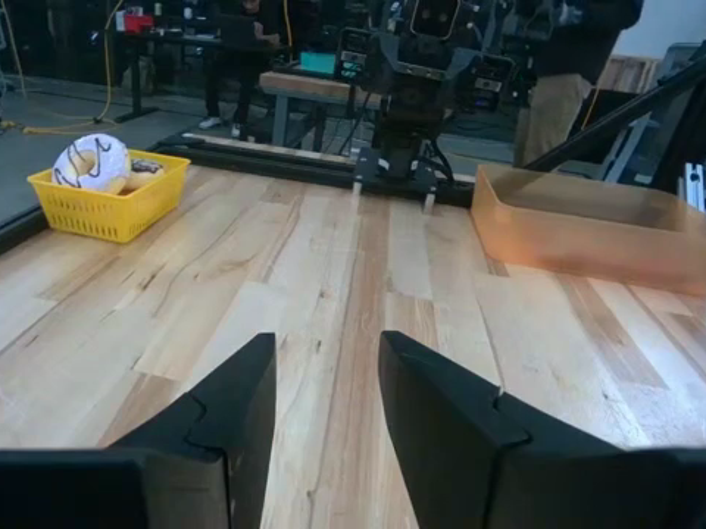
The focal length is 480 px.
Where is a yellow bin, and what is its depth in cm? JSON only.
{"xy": [112, 218], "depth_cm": 47.8}
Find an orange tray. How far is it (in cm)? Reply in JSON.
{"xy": [559, 222], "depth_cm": 50.8}
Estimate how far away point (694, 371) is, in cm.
39.2
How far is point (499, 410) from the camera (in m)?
0.068
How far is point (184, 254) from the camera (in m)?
0.489
